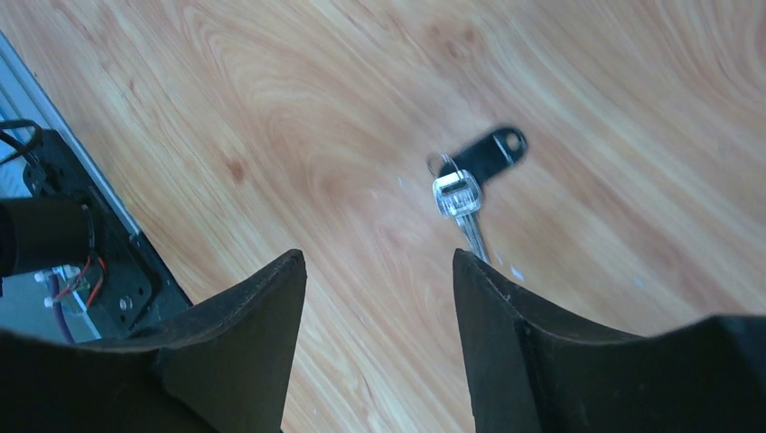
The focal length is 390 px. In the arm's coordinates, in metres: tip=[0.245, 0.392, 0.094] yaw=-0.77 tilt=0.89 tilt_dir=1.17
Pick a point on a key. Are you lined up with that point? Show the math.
Key: at (458, 196)
Spot straight below the gripper: (427, 236)
Gap right in the picture ≈ 0.019 m
Gap up in the picture ≈ 0.022 m
Picture right, in the arm's axes = (cos(yaw), sin(yaw)) = (cos(-0.77), sin(-0.77)) = (0.718, -0.696)
Picture up, in the arm's axes = (-sin(yaw), cos(yaw)) = (0.696, 0.718)
Move = gap right × picture right + gap up × picture up = 0.019 × (0.718, -0.696) + 0.022 × (0.696, 0.718) = (0.029, 0.003) m
New position = tip + move = (0.245, 0.392) + (0.029, 0.003) = (0.274, 0.395) m
Distance to move = √(0.029² + 0.003²) = 0.029 m
Lined up (within 0.02 m)? 0.029 ≥ 0.02, so no
